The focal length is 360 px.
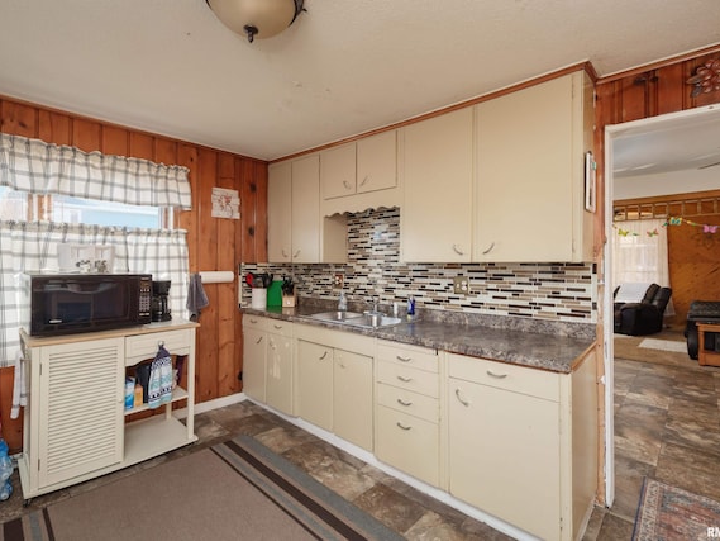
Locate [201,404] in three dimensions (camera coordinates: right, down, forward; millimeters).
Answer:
(-1379, 1164, 3050)

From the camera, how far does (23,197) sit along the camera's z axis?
2184mm

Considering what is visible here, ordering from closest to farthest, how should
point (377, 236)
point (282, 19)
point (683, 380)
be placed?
point (282, 19) < point (377, 236) < point (683, 380)

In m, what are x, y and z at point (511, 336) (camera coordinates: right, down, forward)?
(0.85, 0.37, 2.08)

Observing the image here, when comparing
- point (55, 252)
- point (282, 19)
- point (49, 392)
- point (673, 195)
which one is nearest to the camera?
point (282, 19)

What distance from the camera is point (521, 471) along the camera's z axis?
167 centimetres

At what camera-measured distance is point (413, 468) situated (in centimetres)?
207

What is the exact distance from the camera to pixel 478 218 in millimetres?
2103

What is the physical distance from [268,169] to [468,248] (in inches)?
89.1

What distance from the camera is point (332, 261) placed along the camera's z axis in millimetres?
3087

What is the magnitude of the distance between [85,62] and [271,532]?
2505mm

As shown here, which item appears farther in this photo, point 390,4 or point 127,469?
point 127,469

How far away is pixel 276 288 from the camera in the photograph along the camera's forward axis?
11.5 feet

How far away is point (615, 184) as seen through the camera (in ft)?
21.1

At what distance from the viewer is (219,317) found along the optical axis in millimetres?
3161

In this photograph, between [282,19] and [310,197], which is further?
[310,197]

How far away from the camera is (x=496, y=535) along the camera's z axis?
1.76 m

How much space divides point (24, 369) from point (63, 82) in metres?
1.69

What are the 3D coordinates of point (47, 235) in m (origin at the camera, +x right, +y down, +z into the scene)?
(-2.04, -0.23, 2.24)

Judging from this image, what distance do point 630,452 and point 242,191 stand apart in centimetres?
369

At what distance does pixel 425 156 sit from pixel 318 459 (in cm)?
211

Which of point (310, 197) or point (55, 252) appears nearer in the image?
point (55, 252)

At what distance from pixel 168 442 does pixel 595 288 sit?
285 centimetres
